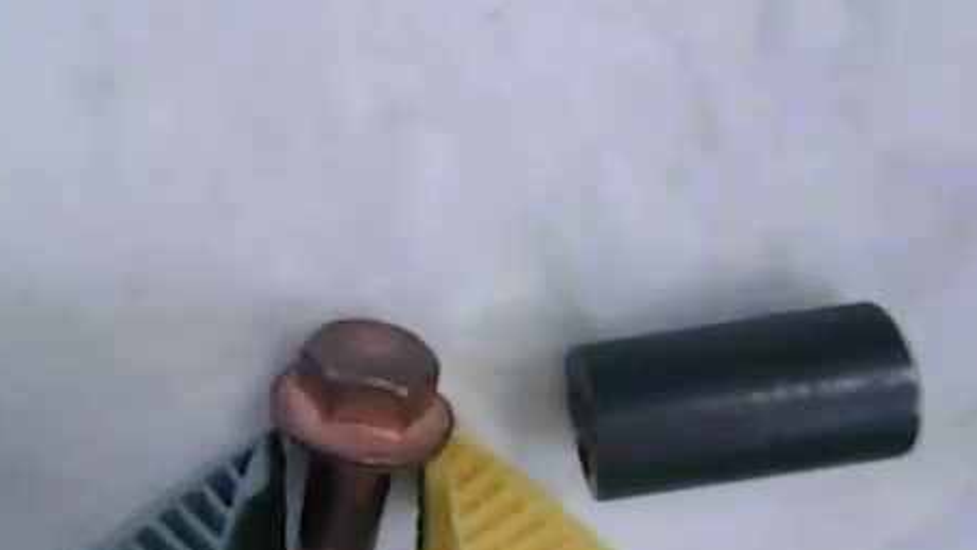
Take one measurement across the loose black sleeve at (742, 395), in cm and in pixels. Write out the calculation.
Real span ≈ 1.7 cm
Edges: (732, 321), (755, 477)
Span in the image = √((755 - 732)² + (477 - 321)²) = 158 px
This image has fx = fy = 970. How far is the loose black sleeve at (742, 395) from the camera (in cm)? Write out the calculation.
Depth = focal length × real span / span in the image = 970 × 1.7 / 158 = 10.4 cm
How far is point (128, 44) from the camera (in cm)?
10.6
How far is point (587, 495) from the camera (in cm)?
12.6
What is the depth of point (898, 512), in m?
0.126
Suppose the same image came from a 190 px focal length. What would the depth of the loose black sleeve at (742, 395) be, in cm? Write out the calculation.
Depth = focal length × real span / span in the image = 190 × 1.7 / 158 = 2.0 cm
